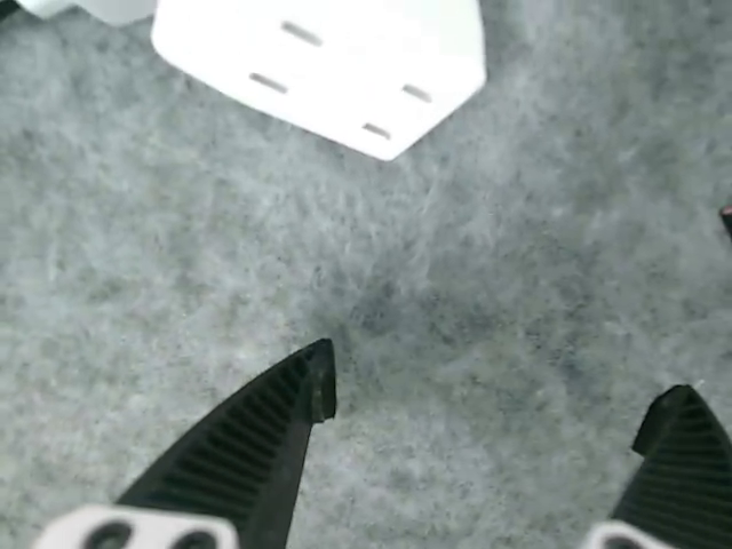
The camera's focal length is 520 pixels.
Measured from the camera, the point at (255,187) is 11.9 centimetres away.
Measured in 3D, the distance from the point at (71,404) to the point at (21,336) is 2.0 centimetres.
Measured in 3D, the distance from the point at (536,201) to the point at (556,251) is 1.3 centimetres.
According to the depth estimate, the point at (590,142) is 12.0 centimetres from the camera.
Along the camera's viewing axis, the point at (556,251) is 12.5 centimetres out.
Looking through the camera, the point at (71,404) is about 12.9 centimetres away.
